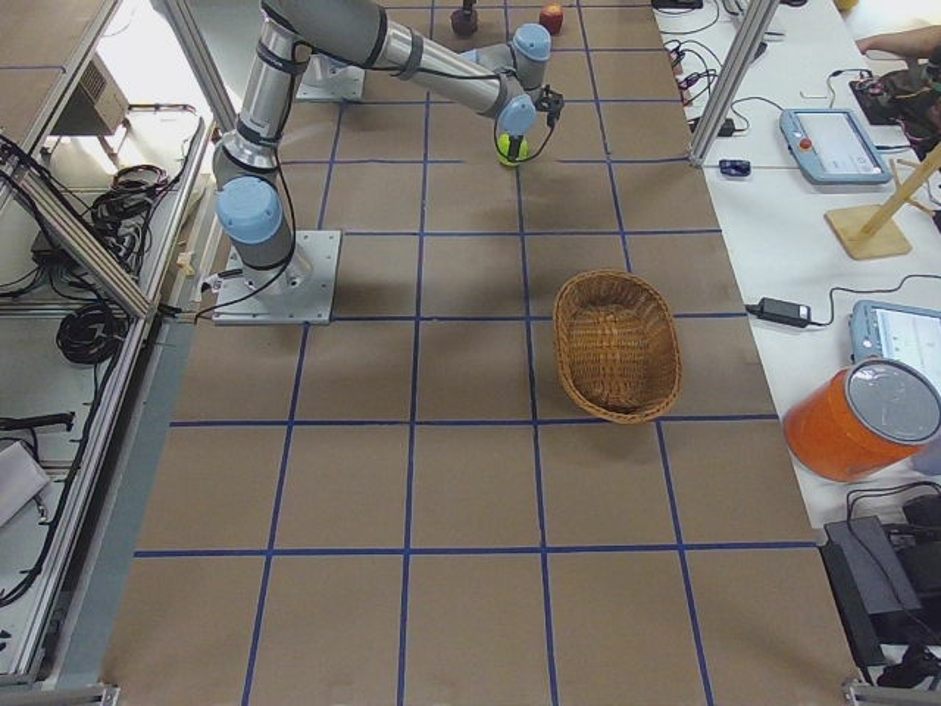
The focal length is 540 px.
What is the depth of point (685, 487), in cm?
99.7
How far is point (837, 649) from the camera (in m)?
0.865
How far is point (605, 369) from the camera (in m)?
1.094
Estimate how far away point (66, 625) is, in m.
1.617
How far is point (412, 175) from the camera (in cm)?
139.8
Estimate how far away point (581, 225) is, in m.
1.310
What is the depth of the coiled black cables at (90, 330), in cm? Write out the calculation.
Opposite edges: (75, 360), (105, 301)
Physical span ≈ 22.4 cm
Span in pixels = √((105 − 75)² + (360 − 301)²) = 66 px
Distance from the camera = focal length × physical span ÷ span in pixels = 540 × 22.4 ÷ 66 = 183.3 cm
